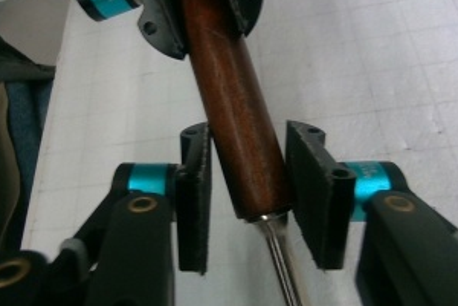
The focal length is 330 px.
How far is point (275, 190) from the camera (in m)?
0.079
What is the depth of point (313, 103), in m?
0.154
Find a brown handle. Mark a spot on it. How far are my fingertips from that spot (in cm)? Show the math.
Where the fingertips would meet: pixel (241, 156), depth ≈ 11.2 cm
Brown handle: pixel (220, 61), depth ≈ 8.6 cm
Ahead = object depth - fingertip depth = 8.6 - 11.2 = -2.6 cm
Right of the fingertips ≈ -0.8 cm
Down from the fingertips ≈ -2.6 cm
Straight-line distance = sqrt(ahead^2 + right^2 + down^2) = sqrt((-2.6)^2 + (-0.8)^2 + (-2.6)^2) = 3.8 cm
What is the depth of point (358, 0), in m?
0.171
